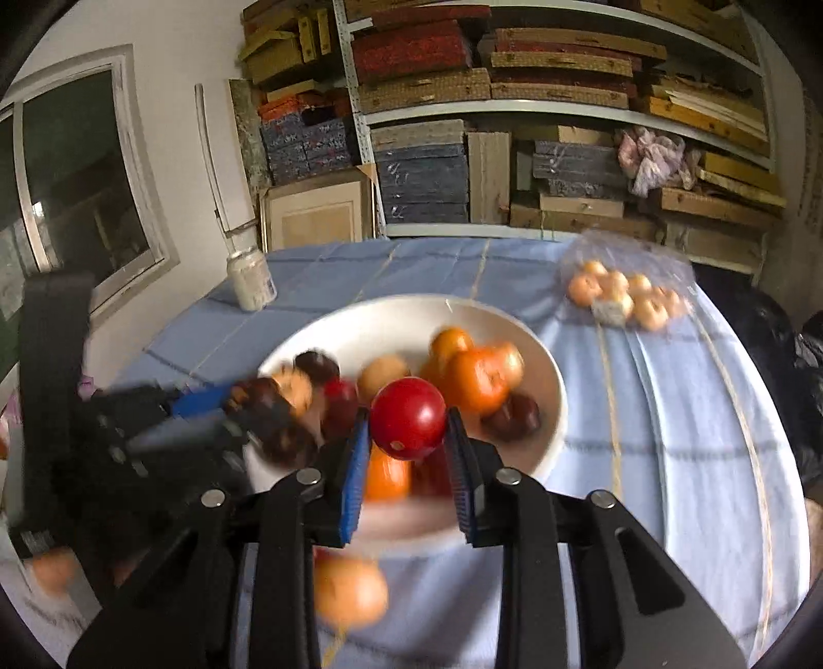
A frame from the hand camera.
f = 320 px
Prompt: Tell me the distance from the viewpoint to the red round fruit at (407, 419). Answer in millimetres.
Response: 109 mm.

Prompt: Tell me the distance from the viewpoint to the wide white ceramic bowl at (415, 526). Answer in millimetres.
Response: 166 mm.

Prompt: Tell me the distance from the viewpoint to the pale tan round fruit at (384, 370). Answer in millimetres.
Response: 252 mm.

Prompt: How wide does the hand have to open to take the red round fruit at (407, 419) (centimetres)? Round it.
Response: 3 cm.

